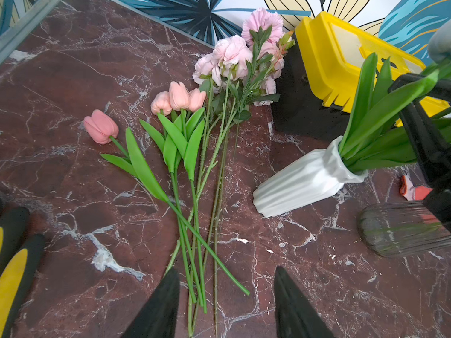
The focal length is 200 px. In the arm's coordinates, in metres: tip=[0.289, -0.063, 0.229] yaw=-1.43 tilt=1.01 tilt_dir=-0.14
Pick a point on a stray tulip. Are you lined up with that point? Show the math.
Stray tulip: pixel (100, 130)
Going straight down, the gripper lands at: (159, 273)
Error right in the picture ≈ -0.110 m
Error up in the picture ≈ 0.170 m
Picture right, in the arm's axes = (cos(yaw), sin(yaw)) = (cos(-1.43), sin(-1.43)) = (0.140, -0.990)
Picture up, in the arm's axes = (-sin(yaw), cos(yaw)) = (0.990, 0.140)
Move = error right * picture right + error up * picture up = -0.110 * (0.140, -0.990) + 0.170 * (0.990, 0.140) = (0.153, 0.133) m
New position = tip + move = (0.289, -0.063) + (0.153, 0.133) = (0.442, 0.070) m
Distance to move = sqrt(0.153^2 + 0.133^2) = 0.203 m
Lined up (within 0.02 m)? 0.203 >= 0.02, so no
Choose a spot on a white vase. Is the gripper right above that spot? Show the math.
White vase: pixel (306, 181)
Going straight down, the gripper lands at: (159, 273)
Error right in the picture ≈ 0.144 m
Error up in the picture ≈ 0.096 m
Picture right, in the arm's axes = (cos(yaw), sin(yaw)) = (cos(-1.43), sin(-1.43)) = (0.140, -0.990)
Picture up, in the arm's axes = (-sin(yaw), cos(yaw)) = (0.990, 0.140)
Move = error right * picture right + error up * picture up = 0.144 * (0.140, -0.990) + 0.096 * (0.990, 0.140) = (0.115, -0.129) m
New position = tip + move = (0.289, -0.063) + (0.115, -0.129) = (0.404, -0.192) m
Distance to move = sqrt(0.115^2 + (-0.129)^2) = 0.173 m
Lined up (within 0.02 m)? 0.173 >= 0.02, so no
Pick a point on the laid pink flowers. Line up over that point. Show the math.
Laid pink flowers: pixel (182, 97)
Going straight down, the gripper lands at: (159, 273)
Error right in the picture ≈ -0.006 m, after correcting for the viewing angle (in raw pixels, the point is right of the landing spot)
Error up in the picture ≈ 0.247 m
Picture right, in the arm's axes = (cos(yaw), sin(yaw)) = (cos(-1.43), sin(-1.43)) = (0.140, -0.990)
Picture up, in the arm's axes = (-sin(yaw), cos(yaw)) = (0.990, 0.140)
Move = error right * picture right + error up * picture up = -0.006 * (0.140, -0.990) + 0.247 * (0.990, 0.140) = (0.244, 0.041) m
New position = tip + move = (0.289, -0.063) + (0.244, 0.041) = (0.533, -0.022) m
Distance to move = sqrt(0.244^2 + 0.041^2) = 0.247 m
Already lined up (within 0.02 m)? 0.247 >= 0.02, so no
